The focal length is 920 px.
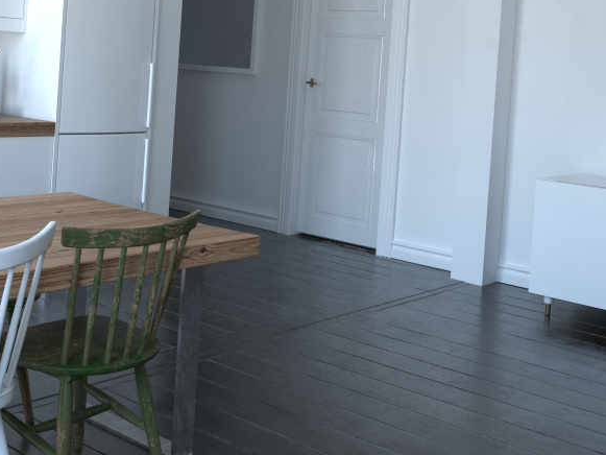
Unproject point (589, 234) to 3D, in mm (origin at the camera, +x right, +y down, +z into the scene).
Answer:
(1478, 39, 4723)

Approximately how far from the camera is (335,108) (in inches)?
257

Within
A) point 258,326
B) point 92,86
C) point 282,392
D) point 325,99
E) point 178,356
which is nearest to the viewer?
point 178,356

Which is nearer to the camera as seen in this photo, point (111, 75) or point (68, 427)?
point (68, 427)

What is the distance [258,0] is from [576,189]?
123 inches

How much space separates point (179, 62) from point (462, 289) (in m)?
3.26

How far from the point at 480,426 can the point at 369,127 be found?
127 inches

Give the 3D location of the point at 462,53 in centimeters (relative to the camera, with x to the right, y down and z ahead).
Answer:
(102, -110, 574)

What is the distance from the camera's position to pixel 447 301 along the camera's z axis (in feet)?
17.1

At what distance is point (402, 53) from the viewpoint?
6.01 metres

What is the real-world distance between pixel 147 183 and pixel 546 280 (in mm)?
2283

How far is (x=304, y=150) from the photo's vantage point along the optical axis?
6.77 metres

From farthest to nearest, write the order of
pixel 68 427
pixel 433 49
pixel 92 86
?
pixel 433 49
pixel 92 86
pixel 68 427

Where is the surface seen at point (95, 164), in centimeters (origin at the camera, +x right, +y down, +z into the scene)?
(-111, -34, 502)

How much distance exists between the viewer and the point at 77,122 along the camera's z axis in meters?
4.90

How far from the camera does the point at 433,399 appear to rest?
370cm

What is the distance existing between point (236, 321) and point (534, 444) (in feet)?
5.67

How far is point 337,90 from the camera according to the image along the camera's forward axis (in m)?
6.51

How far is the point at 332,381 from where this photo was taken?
385 cm

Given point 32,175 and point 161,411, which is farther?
point 32,175

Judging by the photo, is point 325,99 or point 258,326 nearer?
point 258,326

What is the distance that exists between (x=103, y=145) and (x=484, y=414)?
2557 millimetres

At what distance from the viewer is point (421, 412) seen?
356 cm
